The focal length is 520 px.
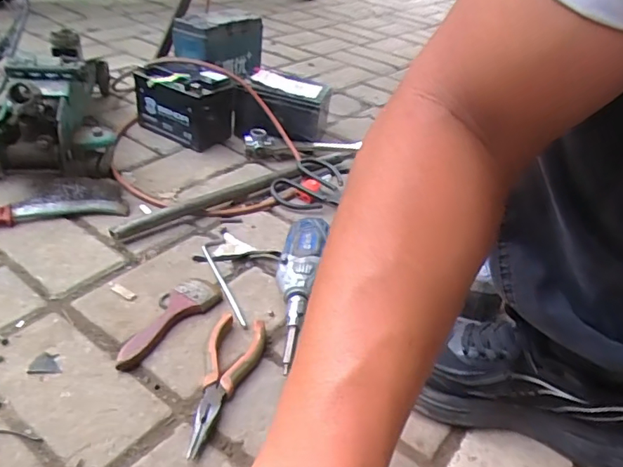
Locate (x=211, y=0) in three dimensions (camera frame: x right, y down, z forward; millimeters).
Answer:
(-302, -706, 1560)

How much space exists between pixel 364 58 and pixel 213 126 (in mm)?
590

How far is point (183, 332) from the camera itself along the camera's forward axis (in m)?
0.530

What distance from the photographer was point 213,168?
80.7cm

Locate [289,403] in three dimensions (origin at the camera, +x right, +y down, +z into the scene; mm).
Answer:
(-10, 74, 226)

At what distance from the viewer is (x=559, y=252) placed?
390mm

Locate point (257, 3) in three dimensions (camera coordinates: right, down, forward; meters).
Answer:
(-0.181, -0.769, 1.722)

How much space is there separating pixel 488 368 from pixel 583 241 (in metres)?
0.147

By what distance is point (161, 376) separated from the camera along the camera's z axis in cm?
48.6

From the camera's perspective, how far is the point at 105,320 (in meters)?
0.537

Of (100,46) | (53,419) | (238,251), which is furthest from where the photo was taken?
(100,46)

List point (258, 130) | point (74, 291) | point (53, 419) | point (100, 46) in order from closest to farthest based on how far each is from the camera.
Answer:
point (53, 419) → point (74, 291) → point (258, 130) → point (100, 46)

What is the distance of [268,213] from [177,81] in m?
0.272

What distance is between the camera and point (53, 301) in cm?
54.9

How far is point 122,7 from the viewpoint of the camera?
1480 millimetres

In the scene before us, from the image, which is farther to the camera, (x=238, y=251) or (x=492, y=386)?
(x=238, y=251)

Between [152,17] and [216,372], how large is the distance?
1.209 metres

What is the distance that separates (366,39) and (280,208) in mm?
919

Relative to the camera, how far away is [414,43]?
152.5 centimetres

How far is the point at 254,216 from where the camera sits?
2.345ft

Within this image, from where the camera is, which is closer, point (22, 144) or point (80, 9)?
point (22, 144)

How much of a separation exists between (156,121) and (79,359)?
0.472 meters
